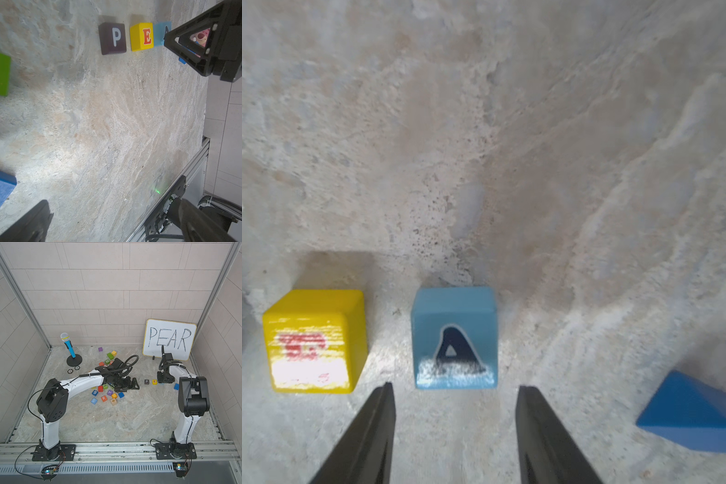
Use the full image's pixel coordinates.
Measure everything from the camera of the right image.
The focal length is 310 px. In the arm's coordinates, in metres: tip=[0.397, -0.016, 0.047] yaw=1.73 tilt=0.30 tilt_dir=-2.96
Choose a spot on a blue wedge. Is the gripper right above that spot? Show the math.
Blue wedge: pixel (704, 419)
Going straight down, the gripper lands at: (456, 374)
Gap right in the image ≈ 0.088 m
Gap up in the image ≈ -0.014 m
Image right, in the arm's axes = (cos(yaw), sin(yaw)) = (cos(1.73), sin(1.73)) = (-0.159, 0.987)
Image up, in the arm's axes = (-sin(yaw), cos(yaw)) = (-0.987, -0.159)
Move = gap right × image right + gap up × image up = 0.088 × (-0.159, 0.987) + (-0.014) × (-0.987, -0.159) = (0.000, 0.089) m
Goal = tip + move = (0.397, -0.016) + (0.000, 0.089) = (0.397, 0.073) m
Distance to move = √(0.000² + 0.089²) = 0.089 m
Lined up (within 0.02 m)? 0.089 ≥ 0.02, so no
